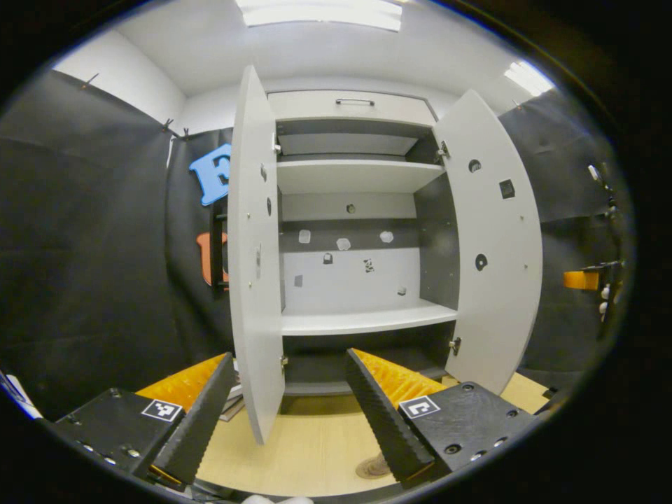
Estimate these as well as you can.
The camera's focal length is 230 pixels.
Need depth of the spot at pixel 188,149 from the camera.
The depth is 847 mm.
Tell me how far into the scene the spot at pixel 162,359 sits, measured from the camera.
636 mm or so.
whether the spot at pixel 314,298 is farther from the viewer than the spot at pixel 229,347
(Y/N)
N
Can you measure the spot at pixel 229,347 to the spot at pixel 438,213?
approx 1064 mm
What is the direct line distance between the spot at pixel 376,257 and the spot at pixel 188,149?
Estimated: 1074 mm.
